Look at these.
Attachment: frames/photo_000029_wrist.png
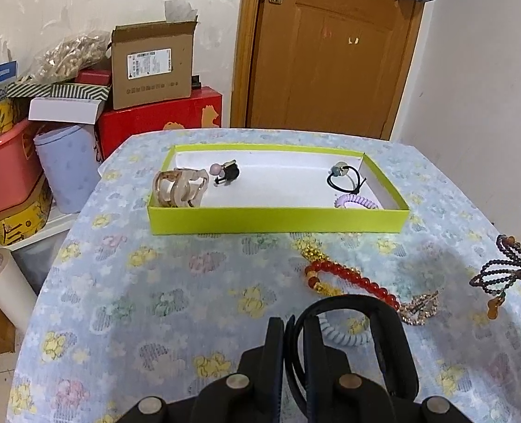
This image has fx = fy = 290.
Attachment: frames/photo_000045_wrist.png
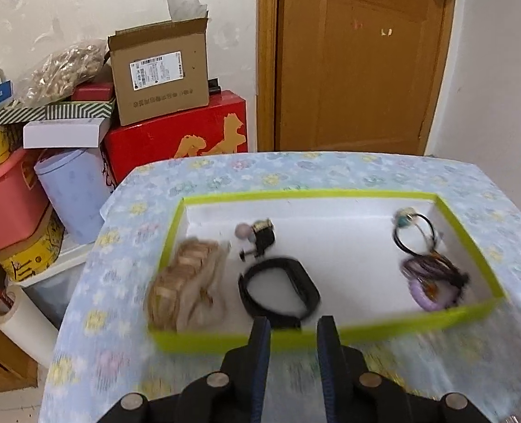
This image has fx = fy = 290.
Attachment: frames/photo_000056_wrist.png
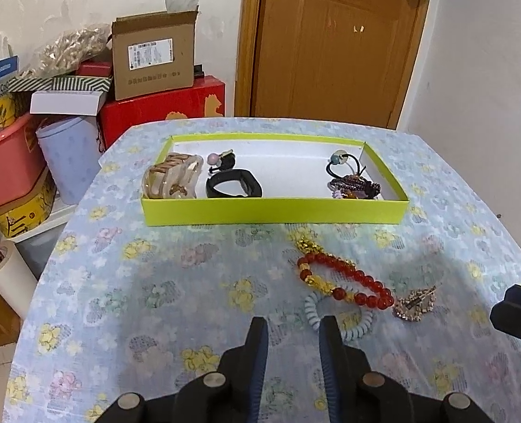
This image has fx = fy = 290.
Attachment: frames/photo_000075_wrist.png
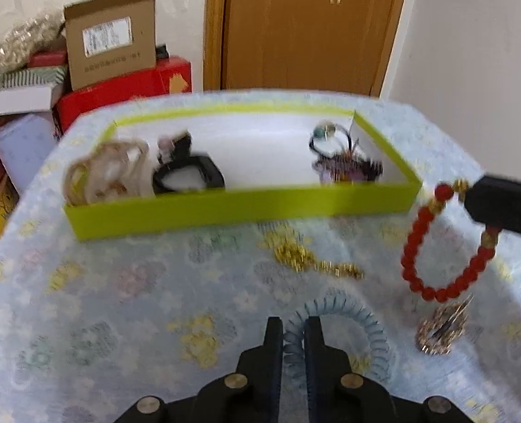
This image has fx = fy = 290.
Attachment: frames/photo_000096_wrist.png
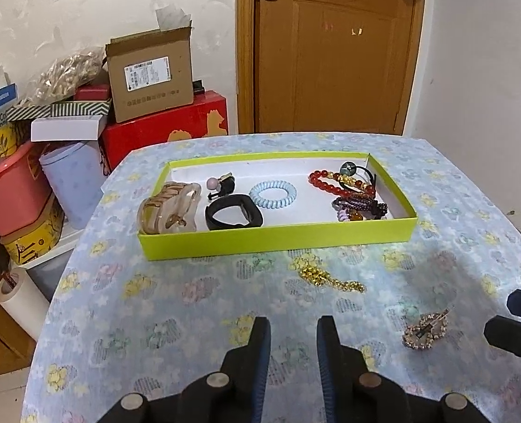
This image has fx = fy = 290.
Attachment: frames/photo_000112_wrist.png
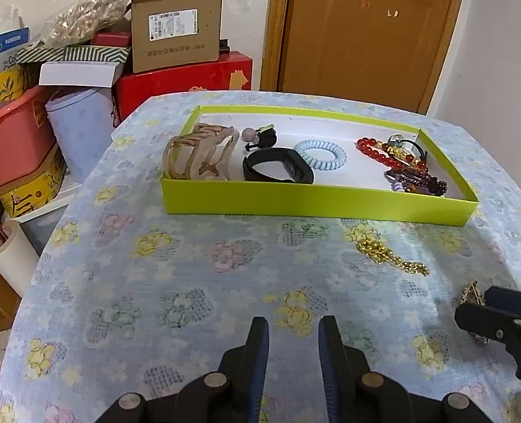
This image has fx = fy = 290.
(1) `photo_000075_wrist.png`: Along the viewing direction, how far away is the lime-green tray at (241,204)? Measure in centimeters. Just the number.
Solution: 19.3
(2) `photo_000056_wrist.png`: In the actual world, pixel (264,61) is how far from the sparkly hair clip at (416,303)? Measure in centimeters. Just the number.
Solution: 100.2
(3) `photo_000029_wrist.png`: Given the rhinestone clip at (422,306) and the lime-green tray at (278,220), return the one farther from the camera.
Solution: lime-green tray
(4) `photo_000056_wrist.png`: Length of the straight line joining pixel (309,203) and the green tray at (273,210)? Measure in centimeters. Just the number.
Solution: 3.5
